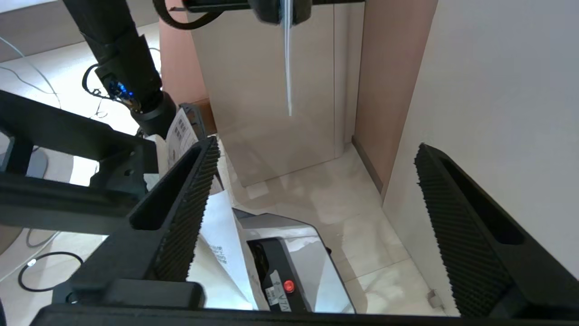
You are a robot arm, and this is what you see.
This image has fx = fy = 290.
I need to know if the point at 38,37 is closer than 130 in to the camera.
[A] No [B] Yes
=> B
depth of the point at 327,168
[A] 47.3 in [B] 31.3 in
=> A
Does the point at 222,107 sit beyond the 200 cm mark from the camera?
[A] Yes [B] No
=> B
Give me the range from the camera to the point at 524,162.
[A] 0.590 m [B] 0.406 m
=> B
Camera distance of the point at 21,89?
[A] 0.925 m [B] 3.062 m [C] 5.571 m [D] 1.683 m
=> D
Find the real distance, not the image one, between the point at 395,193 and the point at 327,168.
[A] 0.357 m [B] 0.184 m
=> A
